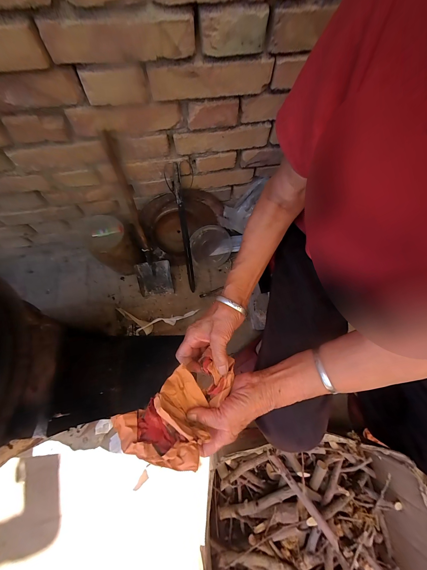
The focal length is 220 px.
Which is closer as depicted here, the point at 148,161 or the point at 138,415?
the point at 138,415

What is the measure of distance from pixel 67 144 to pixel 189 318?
0.582 metres

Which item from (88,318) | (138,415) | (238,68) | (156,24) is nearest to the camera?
(138,415)

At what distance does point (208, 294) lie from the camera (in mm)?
798

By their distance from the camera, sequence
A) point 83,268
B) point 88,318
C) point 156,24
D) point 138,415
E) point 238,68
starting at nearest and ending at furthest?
point 138,415 < point 156,24 < point 238,68 < point 88,318 < point 83,268

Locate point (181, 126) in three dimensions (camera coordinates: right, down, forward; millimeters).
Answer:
(-71, -353, 491)

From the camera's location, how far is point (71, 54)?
0.350m

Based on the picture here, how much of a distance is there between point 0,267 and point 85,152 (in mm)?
628

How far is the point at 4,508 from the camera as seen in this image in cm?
61.6

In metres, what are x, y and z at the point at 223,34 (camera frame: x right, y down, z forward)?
(0.015, -0.400, 0.353)

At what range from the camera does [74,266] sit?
2.739 ft

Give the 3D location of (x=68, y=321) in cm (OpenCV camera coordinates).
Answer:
(-45.1, 11.4, 68.7)

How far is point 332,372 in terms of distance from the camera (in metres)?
0.287

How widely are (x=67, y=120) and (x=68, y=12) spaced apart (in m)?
0.166

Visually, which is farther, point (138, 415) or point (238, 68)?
point (238, 68)

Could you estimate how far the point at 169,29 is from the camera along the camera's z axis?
33.2 cm

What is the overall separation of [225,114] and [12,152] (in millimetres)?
470

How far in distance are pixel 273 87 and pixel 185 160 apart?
9.46 inches

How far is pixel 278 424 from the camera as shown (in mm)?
318

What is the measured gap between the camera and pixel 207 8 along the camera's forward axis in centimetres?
32.7

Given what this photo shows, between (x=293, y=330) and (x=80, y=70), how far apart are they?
566 millimetres

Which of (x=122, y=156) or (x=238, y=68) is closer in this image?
(x=238, y=68)

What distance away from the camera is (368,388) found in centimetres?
27.7
